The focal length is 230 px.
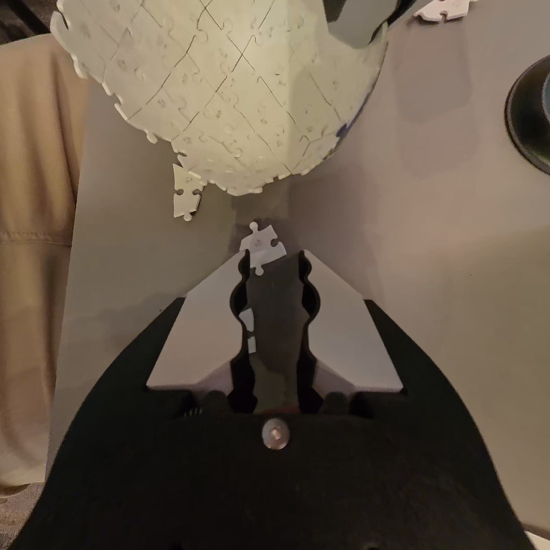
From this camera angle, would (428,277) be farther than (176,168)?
No

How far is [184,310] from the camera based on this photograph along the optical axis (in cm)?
8.7

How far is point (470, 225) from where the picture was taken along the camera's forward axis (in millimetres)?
145

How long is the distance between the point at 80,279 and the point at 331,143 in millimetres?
193

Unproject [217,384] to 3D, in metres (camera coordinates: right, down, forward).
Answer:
(-0.017, 0.032, 0.066)

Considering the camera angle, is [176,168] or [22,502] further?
[22,502]

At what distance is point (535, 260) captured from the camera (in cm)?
13.8

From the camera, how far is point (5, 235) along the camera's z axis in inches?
7.41

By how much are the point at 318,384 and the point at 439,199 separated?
146 mm

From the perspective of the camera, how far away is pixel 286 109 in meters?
0.156

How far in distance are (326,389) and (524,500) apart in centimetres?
15.7

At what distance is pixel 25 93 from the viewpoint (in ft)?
0.669

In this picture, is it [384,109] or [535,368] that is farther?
[384,109]

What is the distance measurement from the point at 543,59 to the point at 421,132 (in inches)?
3.37

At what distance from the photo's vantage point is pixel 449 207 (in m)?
0.148

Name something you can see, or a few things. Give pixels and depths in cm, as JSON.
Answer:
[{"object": "puzzle ball", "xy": [226, 89], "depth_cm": 15.9}, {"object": "table", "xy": [416, 238], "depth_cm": 14.8}]

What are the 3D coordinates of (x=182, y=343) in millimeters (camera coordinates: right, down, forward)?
(-30, 22, 74)

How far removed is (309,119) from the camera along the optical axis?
0.482ft
